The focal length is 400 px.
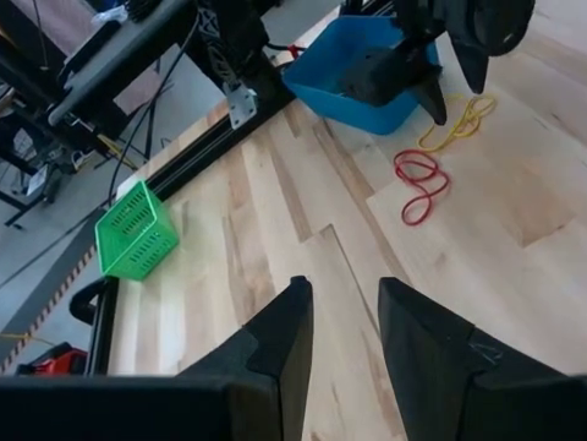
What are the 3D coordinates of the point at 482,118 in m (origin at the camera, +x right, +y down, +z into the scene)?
(0.189, -0.102, 0.387)

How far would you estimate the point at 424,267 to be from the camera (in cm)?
33.6

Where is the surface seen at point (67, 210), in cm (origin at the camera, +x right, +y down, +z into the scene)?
(-204.9, -9.4, 367.4)

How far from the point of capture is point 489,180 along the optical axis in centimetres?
34.4

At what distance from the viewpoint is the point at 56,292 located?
9.327 feet

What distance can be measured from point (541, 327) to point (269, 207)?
1.094 ft

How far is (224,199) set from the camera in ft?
1.929

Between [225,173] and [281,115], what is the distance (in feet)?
0.414

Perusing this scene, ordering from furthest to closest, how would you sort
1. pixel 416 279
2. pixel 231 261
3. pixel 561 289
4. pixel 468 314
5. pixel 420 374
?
pixel 231 261 > pixel 416 279 > pixel 468 314 > pixel 561 289 > pixel 420 374

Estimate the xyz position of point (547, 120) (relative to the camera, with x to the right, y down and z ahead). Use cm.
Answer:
(22.7, -8.9, 34.3)

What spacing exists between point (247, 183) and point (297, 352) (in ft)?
1.677

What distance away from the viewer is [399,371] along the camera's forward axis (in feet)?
0.286

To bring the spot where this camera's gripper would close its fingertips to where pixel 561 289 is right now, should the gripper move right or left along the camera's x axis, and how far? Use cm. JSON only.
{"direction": "right", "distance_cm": 17.1}

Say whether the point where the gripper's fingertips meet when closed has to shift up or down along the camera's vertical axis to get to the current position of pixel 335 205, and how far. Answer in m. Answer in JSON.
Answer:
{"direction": "up", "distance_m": 0.037}

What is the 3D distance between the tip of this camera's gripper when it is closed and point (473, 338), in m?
0.043

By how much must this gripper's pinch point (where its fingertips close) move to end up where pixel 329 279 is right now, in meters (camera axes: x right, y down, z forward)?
(0.021, 0.039, 0.282)

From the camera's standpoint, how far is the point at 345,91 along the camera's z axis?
0.331 metres

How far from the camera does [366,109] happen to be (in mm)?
421

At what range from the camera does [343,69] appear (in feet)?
1.895

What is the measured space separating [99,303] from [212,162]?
0.914ft

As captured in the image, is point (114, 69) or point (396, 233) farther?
point (114, 69)

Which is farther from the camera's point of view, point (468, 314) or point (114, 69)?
point (114, 69)

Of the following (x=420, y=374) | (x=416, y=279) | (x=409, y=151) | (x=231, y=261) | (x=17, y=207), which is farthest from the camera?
(x=17, y=207)

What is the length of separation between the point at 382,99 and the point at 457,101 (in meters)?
0.163

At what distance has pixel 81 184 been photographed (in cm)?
386.6

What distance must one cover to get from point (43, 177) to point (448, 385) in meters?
4.997
